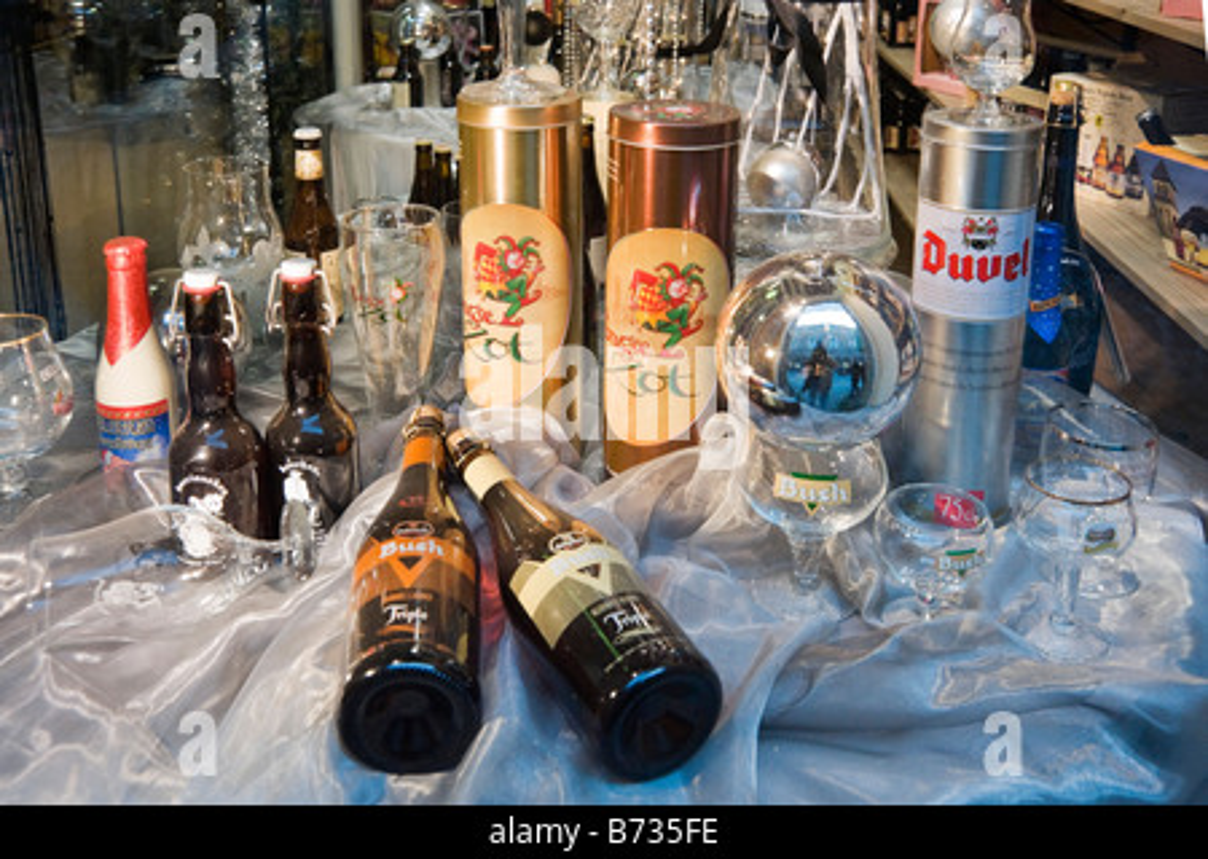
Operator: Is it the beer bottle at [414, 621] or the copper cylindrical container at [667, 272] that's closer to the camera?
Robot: The beer bottle.
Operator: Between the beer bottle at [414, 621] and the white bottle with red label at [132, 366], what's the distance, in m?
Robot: 0.481 m.
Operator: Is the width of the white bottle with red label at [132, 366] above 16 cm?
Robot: No.
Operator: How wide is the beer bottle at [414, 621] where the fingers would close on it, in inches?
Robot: 3.6 in.
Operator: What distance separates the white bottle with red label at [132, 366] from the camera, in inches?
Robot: 71.2 in.
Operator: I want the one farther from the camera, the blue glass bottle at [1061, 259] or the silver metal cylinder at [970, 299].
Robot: The blue glass bottle.
